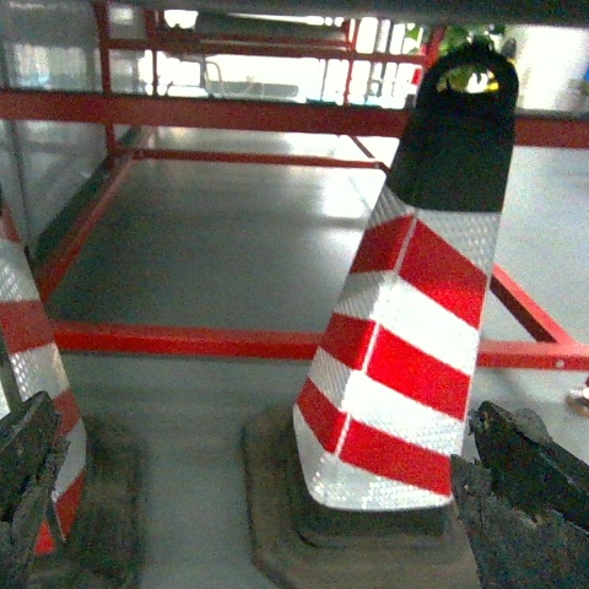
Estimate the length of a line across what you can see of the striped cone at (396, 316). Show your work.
Physical size ≈ 53.3 cm
Endpoints: (363, 509), (441, 61)
Size in the image = sqrt((441 - 363)^2 + (509 - 61)^2) = 455 px
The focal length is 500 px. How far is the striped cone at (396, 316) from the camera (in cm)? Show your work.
Distance from the camera = focal length * physical size / size in the image = 500 * 53.3 / 455 = 58.6 cm
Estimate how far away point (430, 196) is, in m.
0.50
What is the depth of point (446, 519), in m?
0.69
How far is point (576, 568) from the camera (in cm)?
7.0
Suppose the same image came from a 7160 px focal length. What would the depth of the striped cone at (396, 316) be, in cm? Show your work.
Distance from the camera = focal length * physical size / size in the image = 7160 * 53.3 / 455 = 838.7 cm
